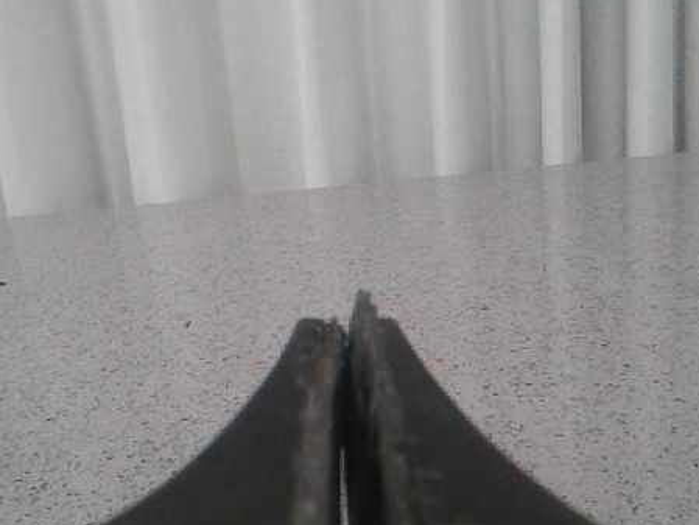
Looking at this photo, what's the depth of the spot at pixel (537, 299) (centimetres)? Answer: Roughly 44.9 cm.
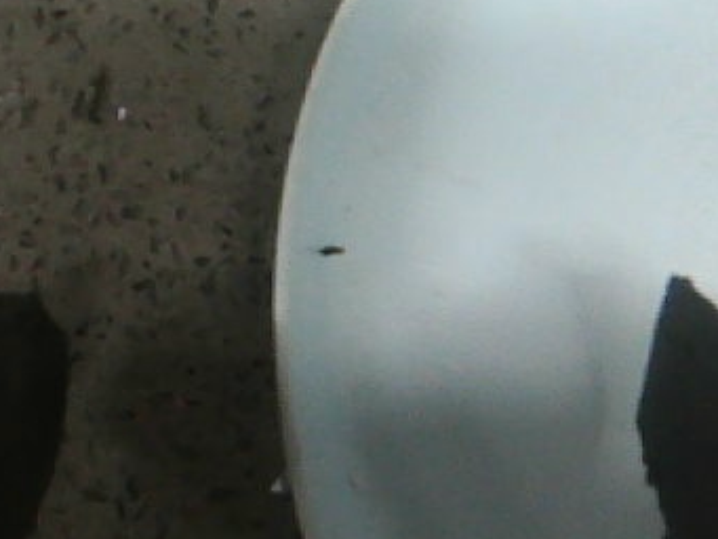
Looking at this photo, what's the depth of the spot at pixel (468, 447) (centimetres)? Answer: Roughly 14.6 cm.
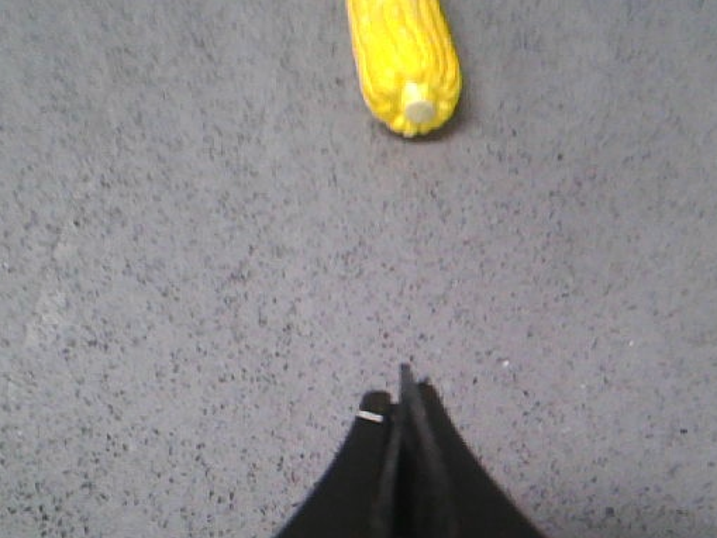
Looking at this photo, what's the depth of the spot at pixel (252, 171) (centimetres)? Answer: Roughly 34.7 cm.
